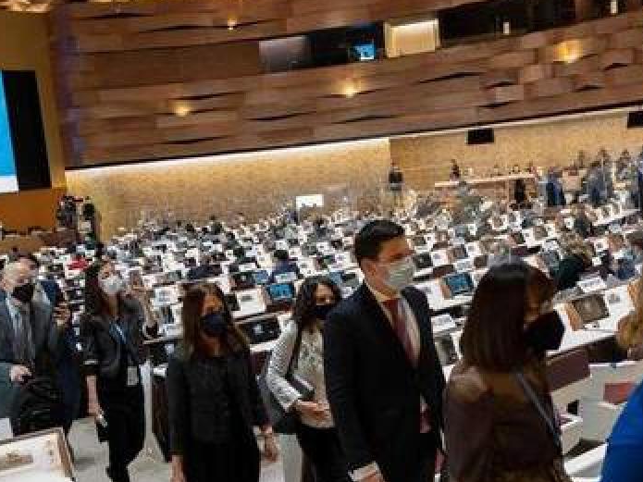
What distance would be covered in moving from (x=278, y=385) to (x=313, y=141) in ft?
80.0

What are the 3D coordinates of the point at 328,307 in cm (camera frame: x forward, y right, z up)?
(373, 3, -30)

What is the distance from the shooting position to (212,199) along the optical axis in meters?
29.2

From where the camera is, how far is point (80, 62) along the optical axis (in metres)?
26.8

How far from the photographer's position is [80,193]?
2798 cm

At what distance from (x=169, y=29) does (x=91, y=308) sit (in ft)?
79.6

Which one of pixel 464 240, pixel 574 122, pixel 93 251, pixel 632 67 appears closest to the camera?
pixel 464 240

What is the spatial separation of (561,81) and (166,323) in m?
17.9

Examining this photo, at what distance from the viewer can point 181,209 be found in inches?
1139

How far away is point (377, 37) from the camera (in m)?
28.6

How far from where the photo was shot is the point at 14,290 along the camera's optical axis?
482 centimetres

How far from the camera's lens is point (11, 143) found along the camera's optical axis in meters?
26.1

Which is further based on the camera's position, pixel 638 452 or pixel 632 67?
pixel 632 67

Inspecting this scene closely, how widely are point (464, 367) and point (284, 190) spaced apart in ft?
90.5

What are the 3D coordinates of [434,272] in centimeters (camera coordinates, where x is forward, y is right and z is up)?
(1045, 138, -39)

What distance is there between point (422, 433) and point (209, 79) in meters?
26.0

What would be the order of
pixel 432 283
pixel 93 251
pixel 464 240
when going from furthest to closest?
pixel 93 251, pixel 464 240, pixel 432 283

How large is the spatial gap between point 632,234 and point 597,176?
33.8ft

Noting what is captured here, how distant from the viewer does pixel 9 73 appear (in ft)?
86.1

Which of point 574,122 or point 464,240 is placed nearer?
point 464,240

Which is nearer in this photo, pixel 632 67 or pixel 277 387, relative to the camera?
pixel 277 387

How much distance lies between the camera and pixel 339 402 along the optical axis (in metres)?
2.76

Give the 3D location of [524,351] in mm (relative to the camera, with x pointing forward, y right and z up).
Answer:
(2159, 511, -280)
